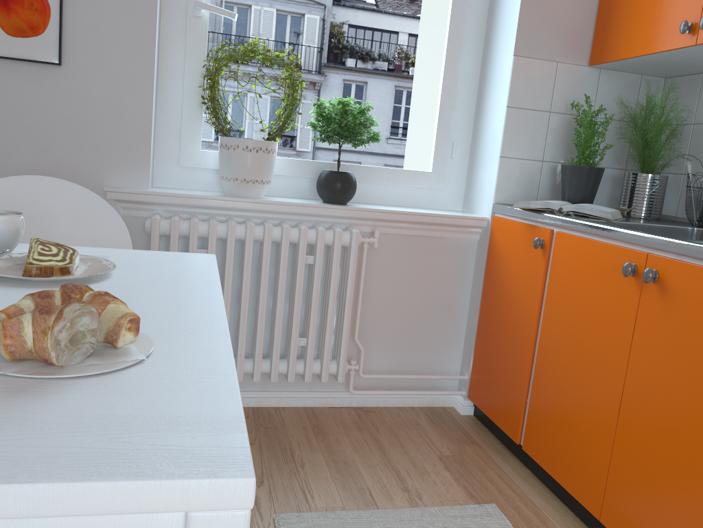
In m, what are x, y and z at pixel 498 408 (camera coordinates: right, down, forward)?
(0.60, 0.55, 2.23)

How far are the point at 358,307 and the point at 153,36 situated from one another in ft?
3.95

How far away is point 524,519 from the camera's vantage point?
1766 millimetres

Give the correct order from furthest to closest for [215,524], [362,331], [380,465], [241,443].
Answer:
[362,331] → [380,465] → [241,443] → [215,524]

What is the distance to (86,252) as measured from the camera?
42.7 inches

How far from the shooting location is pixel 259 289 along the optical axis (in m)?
2.20

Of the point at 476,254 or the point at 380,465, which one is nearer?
the point at 380,465

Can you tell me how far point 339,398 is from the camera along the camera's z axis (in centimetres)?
243

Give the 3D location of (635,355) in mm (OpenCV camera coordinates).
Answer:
(778, 252, 1567)

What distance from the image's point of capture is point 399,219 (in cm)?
231

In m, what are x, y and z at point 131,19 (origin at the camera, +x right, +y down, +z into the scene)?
(-0.68, -0.79, 2.04)

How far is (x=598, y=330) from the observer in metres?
1.71

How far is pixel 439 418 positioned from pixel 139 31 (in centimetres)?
180

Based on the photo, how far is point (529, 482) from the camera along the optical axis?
77.9 inches

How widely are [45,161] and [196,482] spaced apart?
1.95 meters

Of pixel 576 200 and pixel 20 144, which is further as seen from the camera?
pixel 576 200

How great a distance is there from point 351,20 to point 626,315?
149cm

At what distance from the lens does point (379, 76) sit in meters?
2.42

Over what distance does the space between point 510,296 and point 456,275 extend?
32 centimetres

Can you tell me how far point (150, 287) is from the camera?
878mm

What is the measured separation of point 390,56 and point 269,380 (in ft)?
4.48

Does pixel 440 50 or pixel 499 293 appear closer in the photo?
pixel 499 293

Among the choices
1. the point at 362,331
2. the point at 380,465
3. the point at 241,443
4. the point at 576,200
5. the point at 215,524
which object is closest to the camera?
the point at 215,524
